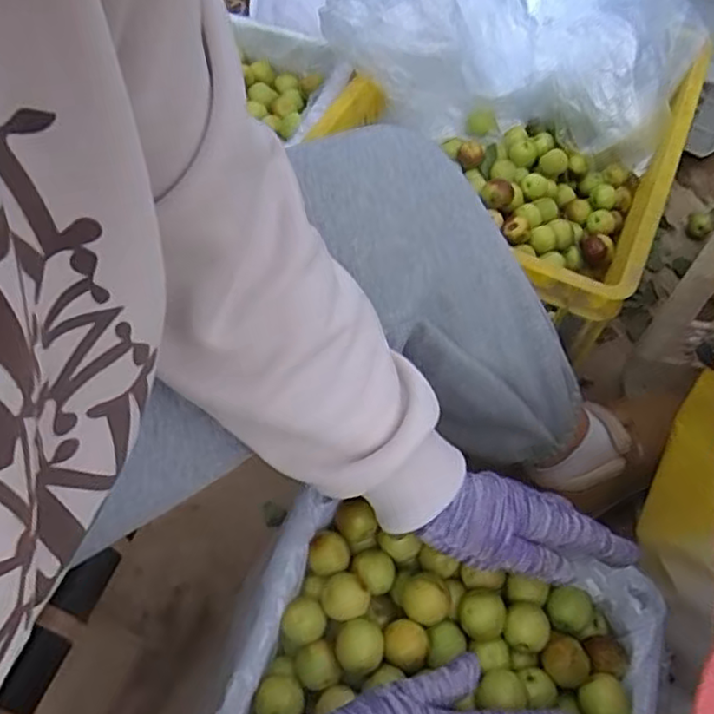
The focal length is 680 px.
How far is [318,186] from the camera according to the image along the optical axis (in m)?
0.456

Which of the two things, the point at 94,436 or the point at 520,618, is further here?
the point at 520,618

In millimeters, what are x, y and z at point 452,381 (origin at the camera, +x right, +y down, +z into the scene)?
(79, 20, 556)

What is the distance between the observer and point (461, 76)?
2.424 ft

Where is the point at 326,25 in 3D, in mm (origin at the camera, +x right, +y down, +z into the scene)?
(-36, -393, 793)

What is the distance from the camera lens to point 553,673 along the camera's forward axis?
0.495 meters

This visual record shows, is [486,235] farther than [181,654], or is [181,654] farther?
[181,654]

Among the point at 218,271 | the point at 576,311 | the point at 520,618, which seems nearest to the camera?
the point at 218,271

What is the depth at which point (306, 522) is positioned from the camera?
1.727 feet

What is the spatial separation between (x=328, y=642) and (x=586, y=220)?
0.572 m

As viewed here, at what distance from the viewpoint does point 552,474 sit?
711mm

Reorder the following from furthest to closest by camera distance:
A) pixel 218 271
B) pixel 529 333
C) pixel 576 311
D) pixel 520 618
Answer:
1. pixel 576 311
2. pixel 529 333
3. pixel 520 618
4. pixel 218 271

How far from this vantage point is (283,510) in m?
0.777

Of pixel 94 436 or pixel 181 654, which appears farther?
pixel 181 654

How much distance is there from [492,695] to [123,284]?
37.3 cm

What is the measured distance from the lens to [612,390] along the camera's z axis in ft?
2.983

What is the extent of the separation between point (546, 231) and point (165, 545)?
0.552 metres

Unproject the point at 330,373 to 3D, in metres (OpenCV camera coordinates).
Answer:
(-0.016, 0.010, 0.412)

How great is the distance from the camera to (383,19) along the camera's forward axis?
0.741 m

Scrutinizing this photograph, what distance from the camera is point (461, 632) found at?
50.2 cm

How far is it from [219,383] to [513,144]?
0.593m

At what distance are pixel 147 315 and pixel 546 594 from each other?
0.391 meters

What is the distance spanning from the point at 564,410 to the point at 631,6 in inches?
20.10
